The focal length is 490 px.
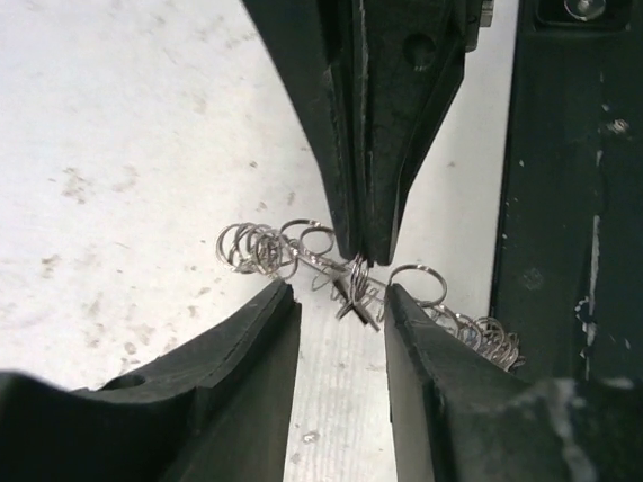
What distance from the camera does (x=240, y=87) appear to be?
0.418 metres

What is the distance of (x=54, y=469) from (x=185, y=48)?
0.454 metres

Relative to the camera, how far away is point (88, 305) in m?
0.397

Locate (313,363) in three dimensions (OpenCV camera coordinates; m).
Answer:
(-0.005, 0.086, 0.347)

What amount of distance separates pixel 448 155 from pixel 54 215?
33.1 centimetres

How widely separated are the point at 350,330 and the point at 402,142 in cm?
23.1

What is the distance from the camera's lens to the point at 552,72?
36.1 centimetres

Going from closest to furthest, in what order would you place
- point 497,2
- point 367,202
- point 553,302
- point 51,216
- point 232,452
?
point 232,452, point 367,202, point 553,302, point 497,2, point 51,216

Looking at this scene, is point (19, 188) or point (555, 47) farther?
point (19, 188)

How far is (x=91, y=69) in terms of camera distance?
1.502 ft

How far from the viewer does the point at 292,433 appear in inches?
13.33

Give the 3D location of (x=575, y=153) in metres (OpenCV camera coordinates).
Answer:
(0.186, -0.064, 0.342)

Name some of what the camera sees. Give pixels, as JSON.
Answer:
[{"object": "keyring", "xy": [257, 247]}]

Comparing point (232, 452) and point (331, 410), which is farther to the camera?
point (331, 410)

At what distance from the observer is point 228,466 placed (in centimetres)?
7.9

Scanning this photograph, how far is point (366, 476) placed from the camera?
1.054ft

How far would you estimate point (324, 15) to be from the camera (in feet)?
0.375

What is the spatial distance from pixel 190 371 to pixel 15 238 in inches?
16.59
